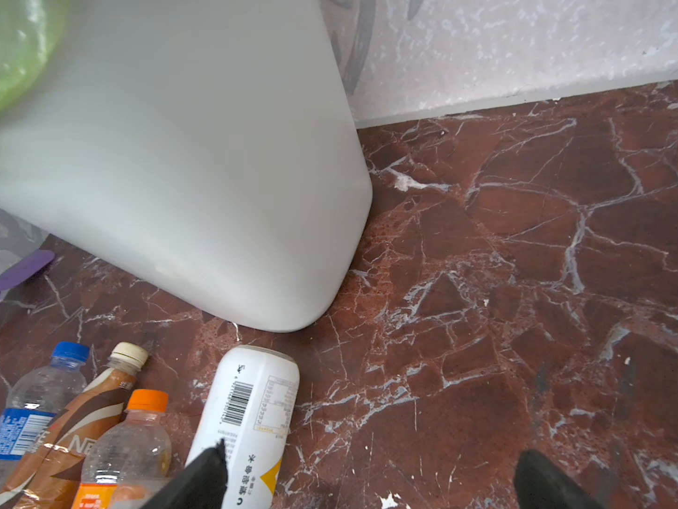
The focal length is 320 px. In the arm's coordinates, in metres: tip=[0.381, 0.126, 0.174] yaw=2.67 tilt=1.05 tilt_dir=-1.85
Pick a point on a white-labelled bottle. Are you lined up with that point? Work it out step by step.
White-labelled bottle: at (250, 417)
Where the gripper would land if it went straight down: (436, 479)
Offset right in the picture ≈ -0.118 m
Offset up in the picture ≈ 0.035 m
Picture right, in the arm's axes = (cos(yaw), sin(yaw)) = (cos(2.67), sin(2.67)) = (-0.891, 0.454)
Picture up, in the arm's axes = (-sin(yaw), cos(yaw)) = (-0.454, -0.891)
Move = offset right × picture right + offset up × picture up = -0.118 × (-0.891, 0.454) + 0.035 × (-0.454, -0.891) = (0.089, -0.085) m
New position = tip + move = (0.381, 0.126) + (0.089, -0.085) = (0.470, 0.041) m
Distance to move = √(0.089² + (-0.085)²) = 0.123 m
Lined up (within 0.02 m)? 0.123 ≥ 0.02, so no
